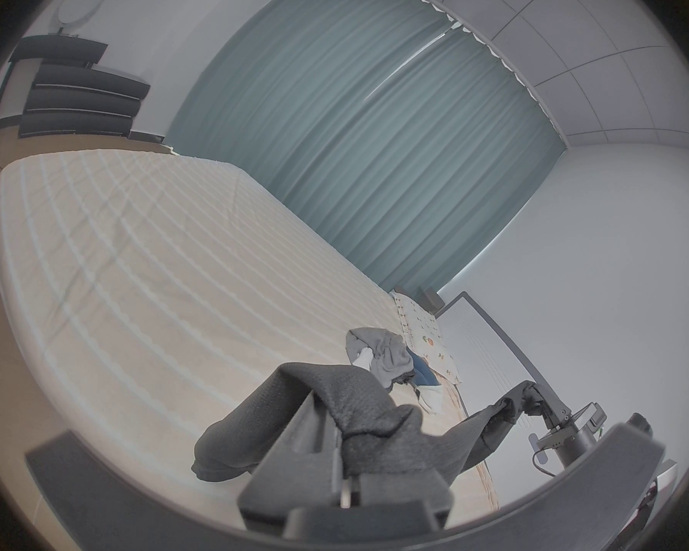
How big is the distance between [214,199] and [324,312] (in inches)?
25.85

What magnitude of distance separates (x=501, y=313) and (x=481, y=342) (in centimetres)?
24.2

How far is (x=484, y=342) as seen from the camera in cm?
105.1

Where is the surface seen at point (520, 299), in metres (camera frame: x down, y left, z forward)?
(0.158, -1.137, 1.025)

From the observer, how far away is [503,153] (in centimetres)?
131.7

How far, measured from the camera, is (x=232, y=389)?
30.2 centimetres

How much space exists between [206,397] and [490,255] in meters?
2.03

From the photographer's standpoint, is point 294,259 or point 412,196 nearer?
point 294,259

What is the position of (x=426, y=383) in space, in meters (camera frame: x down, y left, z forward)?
(0.430, -0.324, 0.697)

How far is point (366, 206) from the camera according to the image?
161.3cm

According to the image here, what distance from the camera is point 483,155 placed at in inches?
53.37

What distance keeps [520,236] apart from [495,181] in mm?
547

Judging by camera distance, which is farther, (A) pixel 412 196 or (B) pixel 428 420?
(A) pixel 412 196

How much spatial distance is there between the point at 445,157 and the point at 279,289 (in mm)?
1669

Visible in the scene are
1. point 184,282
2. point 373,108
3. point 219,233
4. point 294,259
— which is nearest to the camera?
point 184,282

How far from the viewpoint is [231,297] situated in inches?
17.96

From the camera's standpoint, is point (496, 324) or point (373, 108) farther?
point (373, 108)

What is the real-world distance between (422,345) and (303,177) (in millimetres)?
1532

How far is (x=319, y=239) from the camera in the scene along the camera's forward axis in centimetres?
135.9

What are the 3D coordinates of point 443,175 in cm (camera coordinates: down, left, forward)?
(-84.3, -83.1, 146.0)

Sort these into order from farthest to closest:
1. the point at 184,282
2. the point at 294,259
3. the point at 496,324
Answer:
the point at 496,324
the point at 294,259
the point at 184,282

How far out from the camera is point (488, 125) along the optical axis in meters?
1.24

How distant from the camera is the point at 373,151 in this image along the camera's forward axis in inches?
56.70
